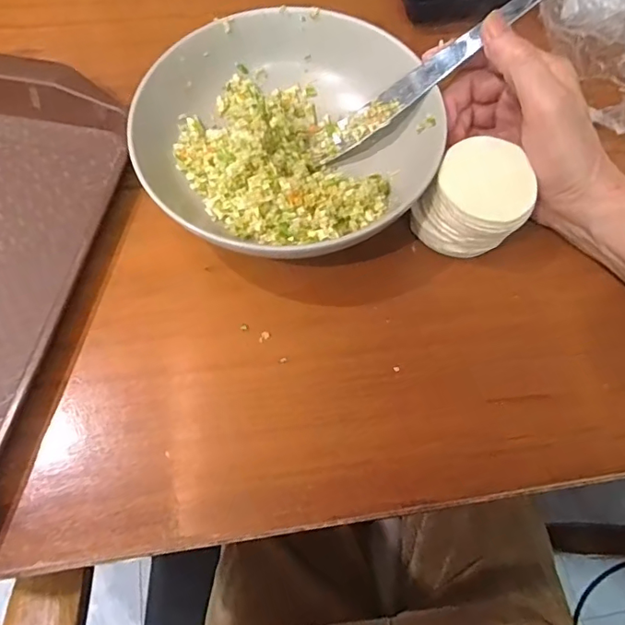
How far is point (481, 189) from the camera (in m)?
0.311
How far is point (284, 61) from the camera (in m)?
0.327
